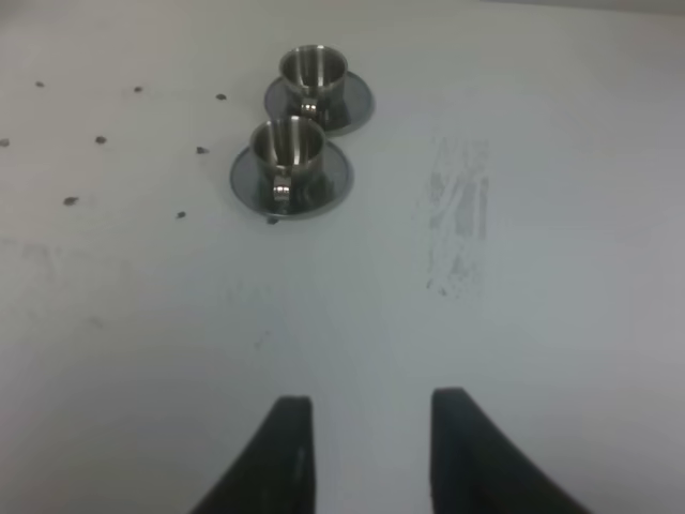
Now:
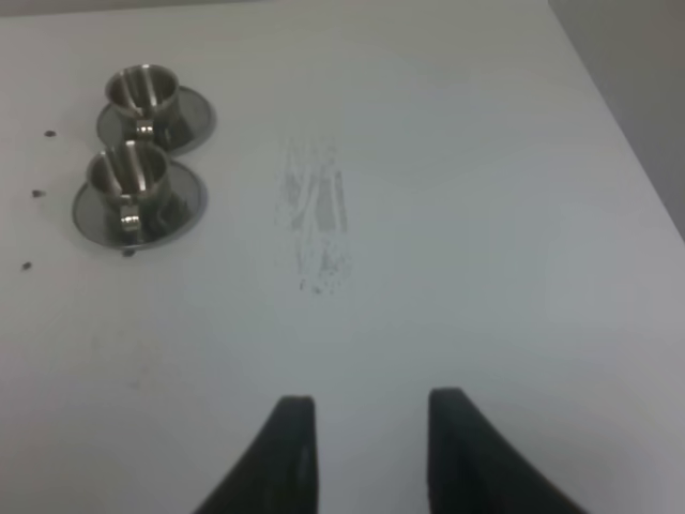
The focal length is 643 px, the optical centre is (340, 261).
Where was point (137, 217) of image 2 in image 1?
[288, 189]
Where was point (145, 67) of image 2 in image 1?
[319, 48]
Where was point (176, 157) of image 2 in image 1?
[330, 138]
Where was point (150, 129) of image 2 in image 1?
[313, 107]
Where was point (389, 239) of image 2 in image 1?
[526, 255]
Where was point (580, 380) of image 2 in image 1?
out of view
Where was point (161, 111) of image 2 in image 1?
[325, 93]
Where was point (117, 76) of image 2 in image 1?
[292, 52]
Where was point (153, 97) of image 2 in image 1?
[321, 78]
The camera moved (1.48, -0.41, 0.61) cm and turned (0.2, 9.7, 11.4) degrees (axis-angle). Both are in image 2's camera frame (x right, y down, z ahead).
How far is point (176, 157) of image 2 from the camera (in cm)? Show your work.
In image 1: (330, 138)
Lens distortion: small
Without the rotation = (330, 138) rotated by (-0.2, -9.7, -11.4) degrees = (196, 153)
Disparity in x = 196 - 176 = 20 px
Pixels from centre = 196 - 340 = -144 px
Depth = (focal length · move right - pixels from centre · move ahead) / disparity = (643 · 1.48 - (-144) · 0.61) / 20 = (951.64 - (-87.84)) / 20 = 1039.48 / 20 = 52.0 cm
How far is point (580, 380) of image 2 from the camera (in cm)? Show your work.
In image 1: out of view, so can't triangulate
Estimated depth ≈ 40.3 cm
